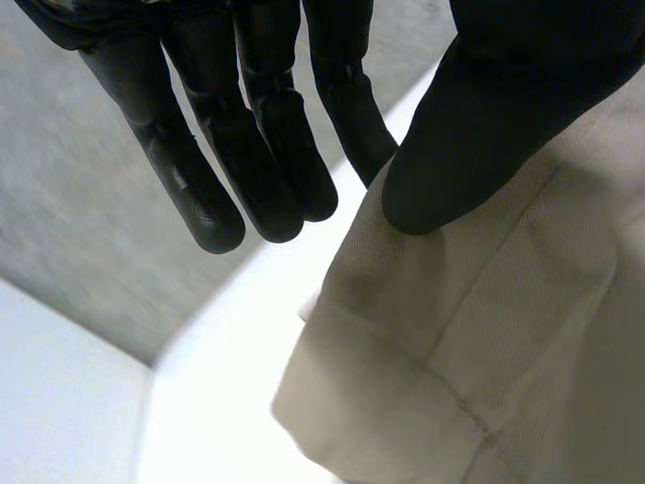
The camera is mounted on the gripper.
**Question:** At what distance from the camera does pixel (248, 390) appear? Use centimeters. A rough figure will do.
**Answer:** 41 centimeters

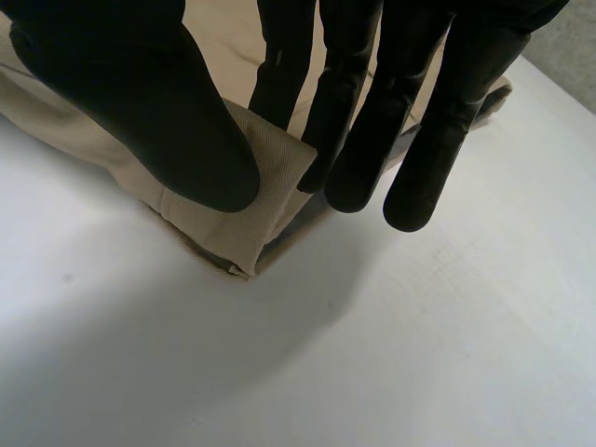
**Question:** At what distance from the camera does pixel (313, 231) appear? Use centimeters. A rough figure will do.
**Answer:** 18 centimeters

